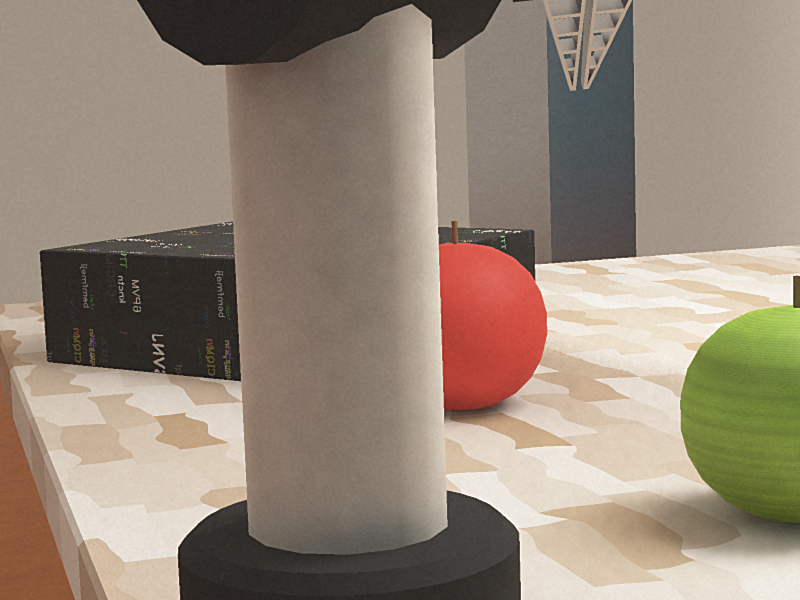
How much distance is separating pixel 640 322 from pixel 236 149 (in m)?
0.566

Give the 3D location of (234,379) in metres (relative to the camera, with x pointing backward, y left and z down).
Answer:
(-0.768, 0.082, 0.039)

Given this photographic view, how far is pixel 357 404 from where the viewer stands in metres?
0.362

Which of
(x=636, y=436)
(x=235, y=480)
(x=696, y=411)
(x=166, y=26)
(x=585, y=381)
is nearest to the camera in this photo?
(x=166, y=26)

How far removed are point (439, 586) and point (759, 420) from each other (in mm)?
154

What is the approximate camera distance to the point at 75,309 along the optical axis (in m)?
0.822

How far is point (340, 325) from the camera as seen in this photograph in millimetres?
359

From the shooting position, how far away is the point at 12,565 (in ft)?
8.559

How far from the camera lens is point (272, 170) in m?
0.358

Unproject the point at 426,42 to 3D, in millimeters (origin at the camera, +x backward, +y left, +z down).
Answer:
(-366, -6, -61)

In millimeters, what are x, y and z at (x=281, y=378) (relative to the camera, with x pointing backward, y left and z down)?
(-365, 28, 18)

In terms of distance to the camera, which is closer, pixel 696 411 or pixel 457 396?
pixel 696 411

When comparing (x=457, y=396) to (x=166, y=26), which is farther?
(x=457, y=396)

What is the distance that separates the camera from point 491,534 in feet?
1.241

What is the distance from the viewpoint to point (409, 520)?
0.371 m

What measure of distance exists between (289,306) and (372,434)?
3.6 cm

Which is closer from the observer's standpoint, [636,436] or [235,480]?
[235,480]

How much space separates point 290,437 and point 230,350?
15.96 inches

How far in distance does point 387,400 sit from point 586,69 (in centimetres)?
69.5

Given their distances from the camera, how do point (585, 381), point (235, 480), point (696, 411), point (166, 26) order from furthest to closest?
point (585, 381) → point (235, 480) → point (696, 411) → point (166, 26)

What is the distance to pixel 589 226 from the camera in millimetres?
2044

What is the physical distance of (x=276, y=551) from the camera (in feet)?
1.217

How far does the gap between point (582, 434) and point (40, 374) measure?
1.030 feet
